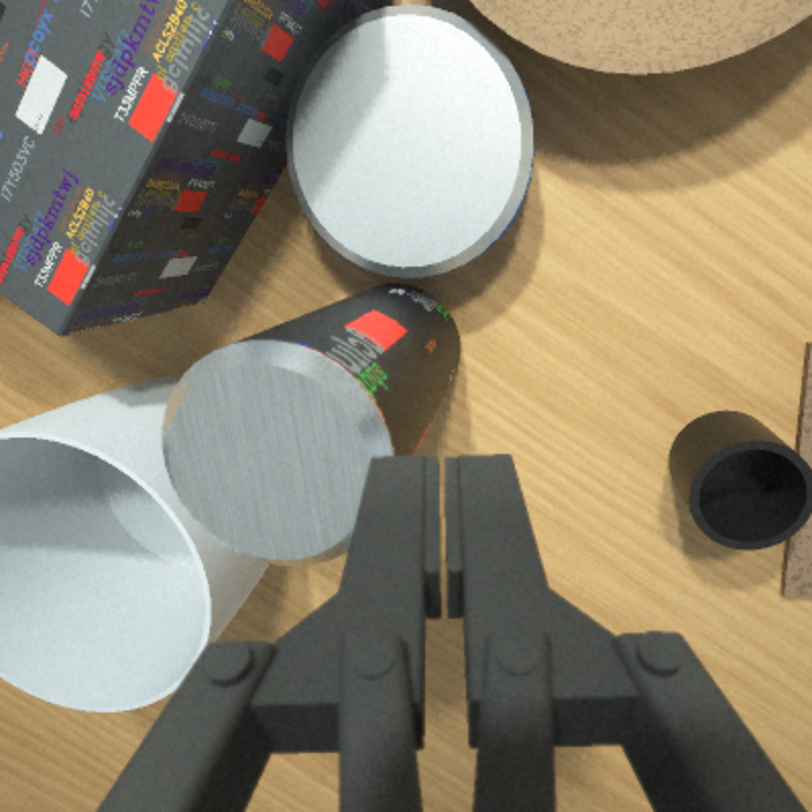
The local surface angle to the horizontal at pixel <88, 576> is 87°.
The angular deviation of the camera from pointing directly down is 21°.
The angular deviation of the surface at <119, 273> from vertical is 0°.
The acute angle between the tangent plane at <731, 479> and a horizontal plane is 0°.
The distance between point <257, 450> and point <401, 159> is 4.7 inches.
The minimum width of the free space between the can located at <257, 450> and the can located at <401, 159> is 0.2 inches.
